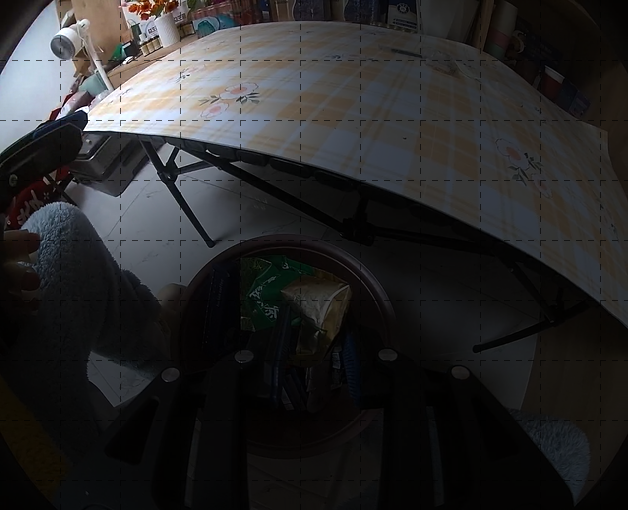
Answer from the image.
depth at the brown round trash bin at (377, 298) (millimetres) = 259
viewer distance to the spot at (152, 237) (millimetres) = 714
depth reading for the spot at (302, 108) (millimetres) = 169
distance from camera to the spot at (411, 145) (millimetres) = 145
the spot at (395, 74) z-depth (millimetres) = 207
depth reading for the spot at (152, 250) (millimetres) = 692
